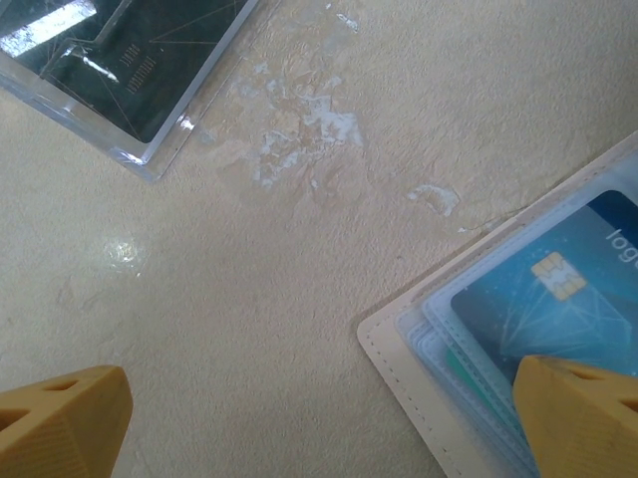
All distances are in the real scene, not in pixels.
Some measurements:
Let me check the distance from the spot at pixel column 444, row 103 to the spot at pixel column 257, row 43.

Roughly 3.1 inches

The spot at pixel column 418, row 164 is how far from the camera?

Roughly 5.0 inches

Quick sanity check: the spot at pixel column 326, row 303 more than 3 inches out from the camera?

Yes

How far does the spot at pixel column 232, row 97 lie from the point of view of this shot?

Roughly 6.0 inches

